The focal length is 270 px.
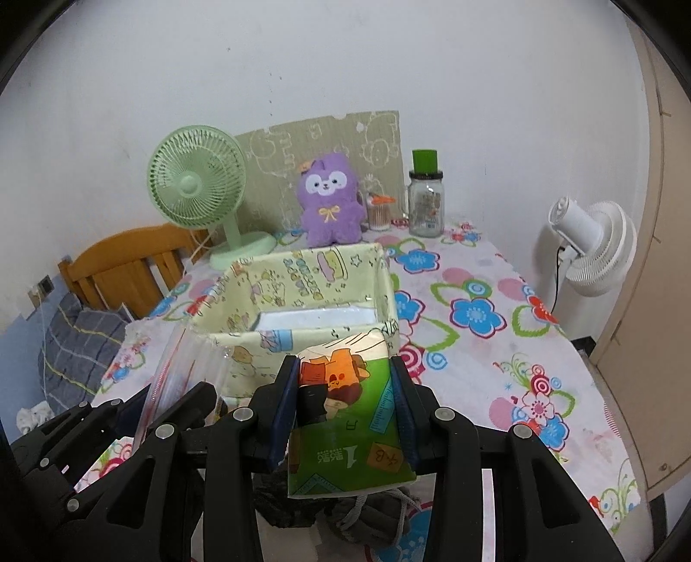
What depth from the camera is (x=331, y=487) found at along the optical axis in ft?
0.258

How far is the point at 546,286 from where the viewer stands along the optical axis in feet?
2.487

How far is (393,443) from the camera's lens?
8.5 centimetres

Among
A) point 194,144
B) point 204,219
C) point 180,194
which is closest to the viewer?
point 194,144

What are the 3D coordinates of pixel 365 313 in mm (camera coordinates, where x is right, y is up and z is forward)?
(28, -23, 349)

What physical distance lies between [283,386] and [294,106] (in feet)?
2.109

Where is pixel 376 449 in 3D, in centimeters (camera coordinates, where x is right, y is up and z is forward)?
(1.2, -5.5, 8.5)

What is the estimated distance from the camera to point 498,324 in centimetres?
30.7

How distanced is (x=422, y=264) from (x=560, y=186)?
1.981ft

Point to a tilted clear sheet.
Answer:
[181,371]

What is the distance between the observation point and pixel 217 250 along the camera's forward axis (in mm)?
605

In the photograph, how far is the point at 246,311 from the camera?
33.7cm

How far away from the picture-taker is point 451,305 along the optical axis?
351mm

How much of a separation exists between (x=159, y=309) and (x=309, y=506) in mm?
491

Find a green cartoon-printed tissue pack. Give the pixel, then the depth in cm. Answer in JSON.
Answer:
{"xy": [345, 432], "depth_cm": 9.1}

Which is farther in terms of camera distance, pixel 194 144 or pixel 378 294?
pixel 194 144

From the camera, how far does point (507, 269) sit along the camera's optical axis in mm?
408

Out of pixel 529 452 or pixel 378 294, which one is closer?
pixel 529 452

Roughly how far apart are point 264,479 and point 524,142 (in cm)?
84.8
